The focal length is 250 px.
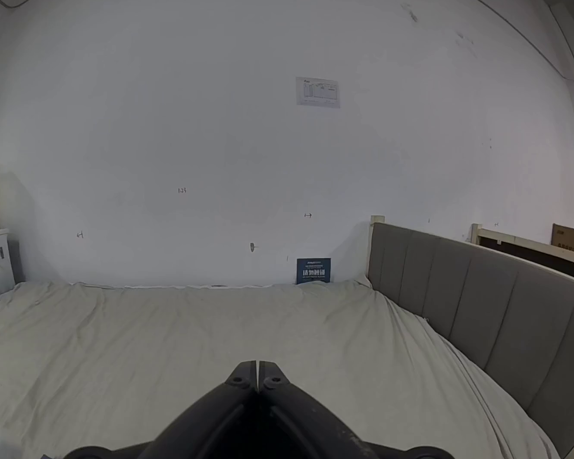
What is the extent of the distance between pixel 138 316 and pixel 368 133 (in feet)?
4.407

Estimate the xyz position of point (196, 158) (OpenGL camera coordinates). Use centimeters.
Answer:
(-42.7, 34.8, -109.5)

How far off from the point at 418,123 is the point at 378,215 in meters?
0.611

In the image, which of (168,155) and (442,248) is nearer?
(442,248)

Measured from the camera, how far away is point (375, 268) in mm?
1082

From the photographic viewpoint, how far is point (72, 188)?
3.258ft

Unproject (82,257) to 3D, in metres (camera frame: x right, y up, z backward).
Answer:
(-1.138, -0.126, -1.042)

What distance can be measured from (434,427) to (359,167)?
114.1 centimetres

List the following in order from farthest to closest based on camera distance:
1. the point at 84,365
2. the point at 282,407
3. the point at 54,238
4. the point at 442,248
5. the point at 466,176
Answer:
the point at 466,176 > the point at 54,238 > the point at 442,248 > the point at 84,365 > the point at 282,407

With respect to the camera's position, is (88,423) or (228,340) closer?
(88,423)

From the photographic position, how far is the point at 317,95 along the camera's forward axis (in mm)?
1143

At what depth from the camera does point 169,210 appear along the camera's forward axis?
1.102 meters

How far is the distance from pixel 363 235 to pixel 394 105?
0.764 m

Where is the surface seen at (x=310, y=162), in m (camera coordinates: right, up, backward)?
(0.119, 0.329, -1.179)

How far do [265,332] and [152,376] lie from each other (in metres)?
0.354

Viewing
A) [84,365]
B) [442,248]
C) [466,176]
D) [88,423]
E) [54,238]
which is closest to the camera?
[88,423]

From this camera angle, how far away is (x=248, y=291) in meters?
1.056

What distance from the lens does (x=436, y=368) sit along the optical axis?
460 mm

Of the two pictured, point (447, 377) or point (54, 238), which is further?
point (54, 238)

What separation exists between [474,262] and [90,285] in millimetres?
1542

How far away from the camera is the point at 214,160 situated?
111.0 cm

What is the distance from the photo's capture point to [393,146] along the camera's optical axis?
1.230 meters

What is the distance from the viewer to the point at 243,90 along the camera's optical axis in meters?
1.087
